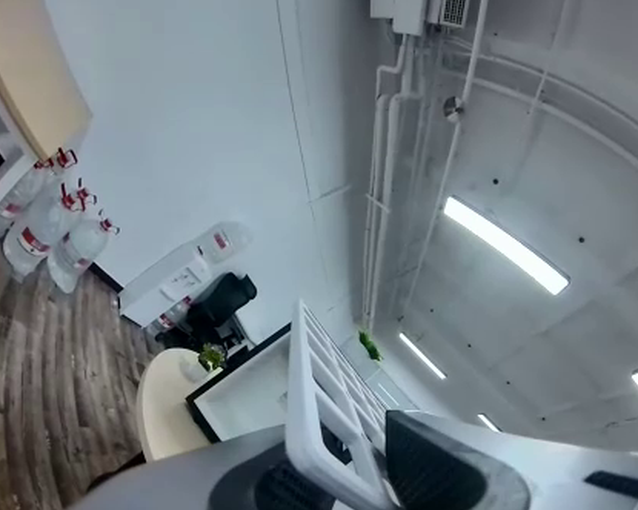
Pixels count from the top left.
How far into the scene is pixel (354, 321), counting from the camera? Somewhere near 5.58 m.
How distant is pixel (408, 228) from pixel (389, 361)? Estimated: 3.42 m.
Can you tell how far pixel (239, 109) is from the camera? About 1.82 m.
what depth is pixel (408, 228) at About 3.54 m from the camera.
Please report the distance between the lens and pixel (375, 191). Roughly 2.61 m from the viewpoint.
